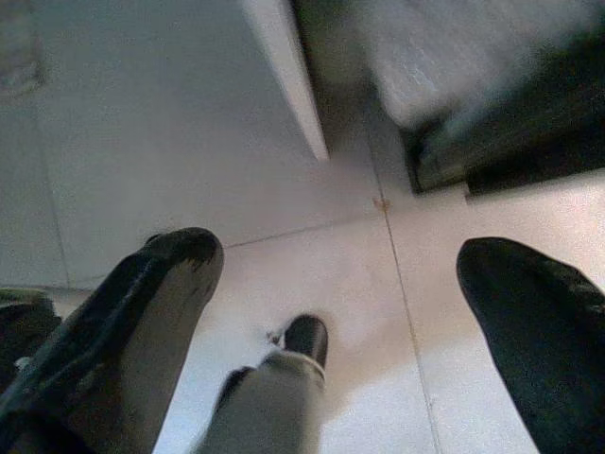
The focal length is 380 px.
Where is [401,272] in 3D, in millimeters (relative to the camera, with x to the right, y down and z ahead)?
(159, 81, 626)

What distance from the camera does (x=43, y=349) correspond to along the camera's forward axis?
0.189 feet

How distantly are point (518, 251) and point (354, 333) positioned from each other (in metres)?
0.58

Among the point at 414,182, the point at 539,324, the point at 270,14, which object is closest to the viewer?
the point at 539,324

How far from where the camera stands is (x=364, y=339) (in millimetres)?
635

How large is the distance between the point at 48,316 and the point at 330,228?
0.41 m

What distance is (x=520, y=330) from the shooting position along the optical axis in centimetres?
7.9

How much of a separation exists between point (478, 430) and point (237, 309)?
0.44 meters

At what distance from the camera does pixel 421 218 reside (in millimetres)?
619

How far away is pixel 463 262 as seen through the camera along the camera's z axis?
104mm

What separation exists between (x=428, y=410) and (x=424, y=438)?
46 millimetres

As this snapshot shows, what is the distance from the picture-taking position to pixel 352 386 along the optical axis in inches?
25.20

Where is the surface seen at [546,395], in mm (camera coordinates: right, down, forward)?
(45, 32, 71)

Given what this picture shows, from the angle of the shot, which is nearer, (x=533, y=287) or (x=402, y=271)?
(x=533, y=287)

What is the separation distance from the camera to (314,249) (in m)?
0.64

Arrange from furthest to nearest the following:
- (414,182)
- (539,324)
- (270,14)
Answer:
1. (414,182)
2. (270,14)
3. (539,324)

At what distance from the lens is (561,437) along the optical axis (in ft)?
0.22

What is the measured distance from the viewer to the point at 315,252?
639 millimetres

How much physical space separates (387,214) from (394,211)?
0.01m

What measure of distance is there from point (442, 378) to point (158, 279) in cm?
65.2

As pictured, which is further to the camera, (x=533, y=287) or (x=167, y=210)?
(x=167, y=210)

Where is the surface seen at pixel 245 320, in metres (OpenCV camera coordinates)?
(-0.100, 0.166, 0.655)

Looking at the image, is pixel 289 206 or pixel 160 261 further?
pixel 289 206
